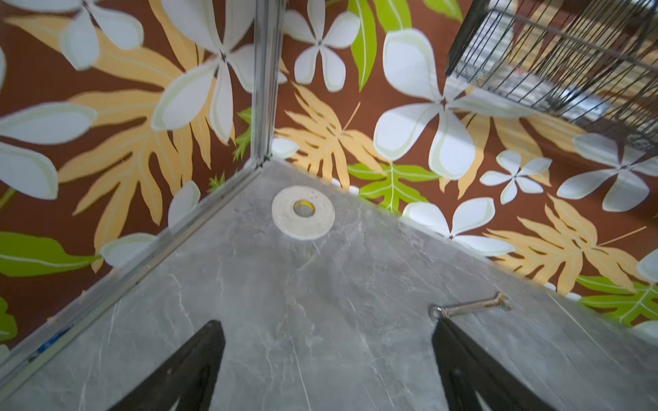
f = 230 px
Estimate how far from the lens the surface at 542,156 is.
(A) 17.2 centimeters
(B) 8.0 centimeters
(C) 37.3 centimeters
C
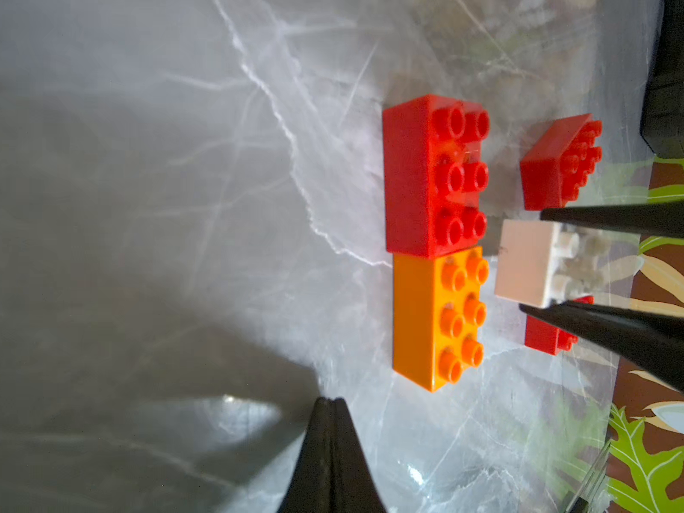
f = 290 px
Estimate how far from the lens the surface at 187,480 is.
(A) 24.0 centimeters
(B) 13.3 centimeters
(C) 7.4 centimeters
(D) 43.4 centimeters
C
